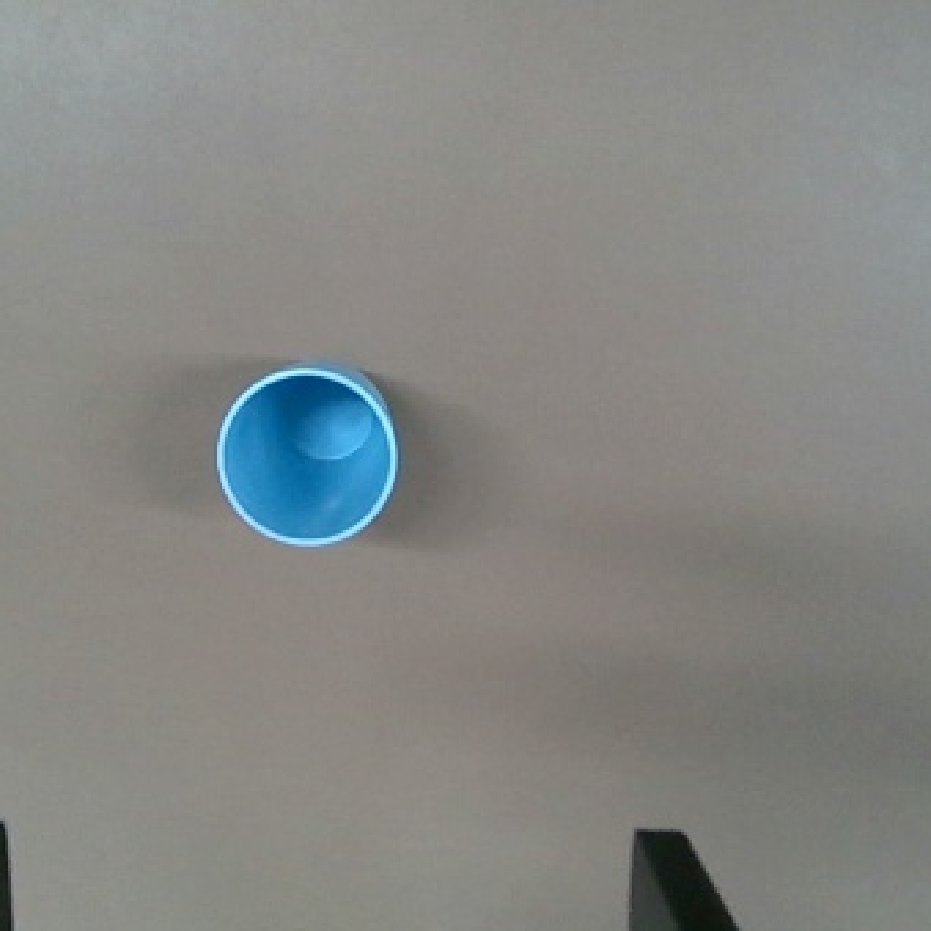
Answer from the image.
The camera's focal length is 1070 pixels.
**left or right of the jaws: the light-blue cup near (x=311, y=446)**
Left.

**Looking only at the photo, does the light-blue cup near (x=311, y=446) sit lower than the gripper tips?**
No.

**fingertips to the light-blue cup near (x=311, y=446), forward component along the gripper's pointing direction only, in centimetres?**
40.6 centimetres.

